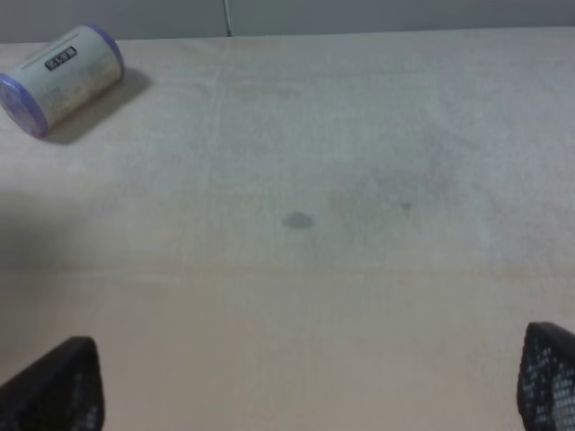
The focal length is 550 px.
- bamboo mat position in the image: no bamboo mat visible
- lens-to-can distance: 53.1 cm
